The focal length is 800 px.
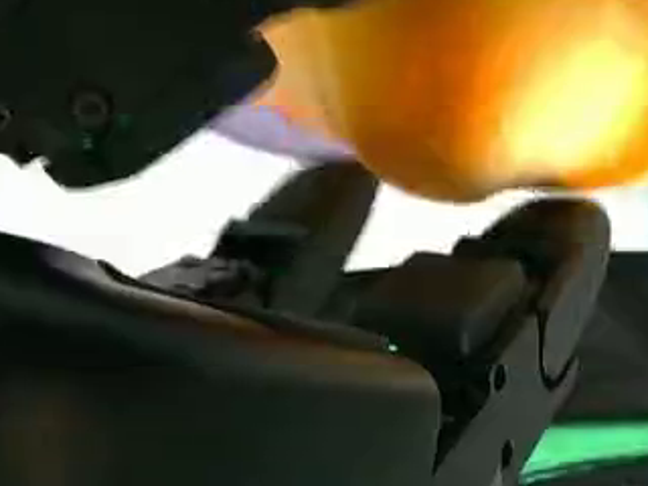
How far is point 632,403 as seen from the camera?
78.1cm

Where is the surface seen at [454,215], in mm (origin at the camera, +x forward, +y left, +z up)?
(415, -69, 14)

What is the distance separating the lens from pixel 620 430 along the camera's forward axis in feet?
2.614

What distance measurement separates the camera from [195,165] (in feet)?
1.076

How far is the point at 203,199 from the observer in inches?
14.22

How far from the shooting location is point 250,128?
0.245 m

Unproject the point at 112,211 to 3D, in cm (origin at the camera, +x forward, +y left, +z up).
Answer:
(36.3, 9.0, 1.4)

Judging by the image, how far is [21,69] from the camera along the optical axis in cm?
7.3

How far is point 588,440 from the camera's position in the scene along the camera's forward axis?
82.3 cm

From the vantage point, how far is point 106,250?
406 millimetres

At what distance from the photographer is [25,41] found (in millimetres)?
72
